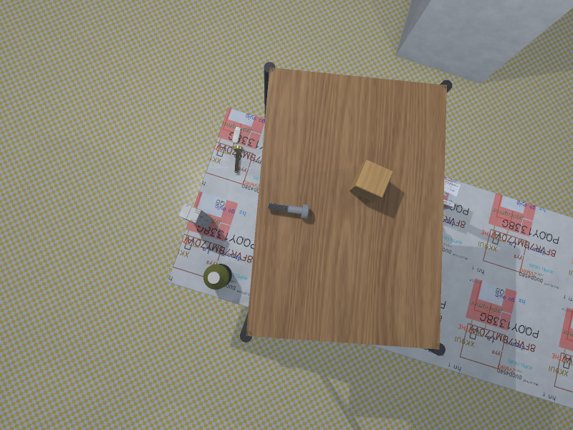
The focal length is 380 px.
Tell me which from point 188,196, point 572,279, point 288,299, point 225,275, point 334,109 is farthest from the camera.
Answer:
point 188,196

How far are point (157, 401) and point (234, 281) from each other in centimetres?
104.7

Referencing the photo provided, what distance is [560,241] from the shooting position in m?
1.150

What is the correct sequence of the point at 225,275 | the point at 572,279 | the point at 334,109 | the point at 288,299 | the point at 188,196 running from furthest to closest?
the point at 188,196 > the point at 572,279 > the point at 225,275 > the point at 334,109 > the point at 288,299

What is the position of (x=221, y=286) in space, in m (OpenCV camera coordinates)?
(-0.169, 0.186, 0.979)

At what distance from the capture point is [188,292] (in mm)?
1810

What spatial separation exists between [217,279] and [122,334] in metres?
1.100

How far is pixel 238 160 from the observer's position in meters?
1.110

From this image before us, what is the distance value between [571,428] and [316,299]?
2.097 metres

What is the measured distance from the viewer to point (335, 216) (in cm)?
53.3

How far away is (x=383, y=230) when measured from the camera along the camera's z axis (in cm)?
53.4

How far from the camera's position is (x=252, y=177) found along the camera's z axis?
1.123 metres

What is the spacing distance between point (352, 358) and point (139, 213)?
1.254 metres

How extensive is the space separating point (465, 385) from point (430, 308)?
5.326 feet

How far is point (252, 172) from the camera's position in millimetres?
1125

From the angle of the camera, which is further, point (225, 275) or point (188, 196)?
point (188, 196)

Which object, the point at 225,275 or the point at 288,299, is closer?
the point at 288,299

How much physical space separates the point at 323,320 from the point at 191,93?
1692 mm

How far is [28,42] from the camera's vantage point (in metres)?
1.911

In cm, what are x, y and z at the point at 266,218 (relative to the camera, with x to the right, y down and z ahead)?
(-2.9, 0.5, 52.8)

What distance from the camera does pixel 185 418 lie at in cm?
174.4

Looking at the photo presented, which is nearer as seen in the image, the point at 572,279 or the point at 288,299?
the point at 288,299

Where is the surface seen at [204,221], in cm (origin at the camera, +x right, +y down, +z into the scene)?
(-21.9, 1.6, 100.5)
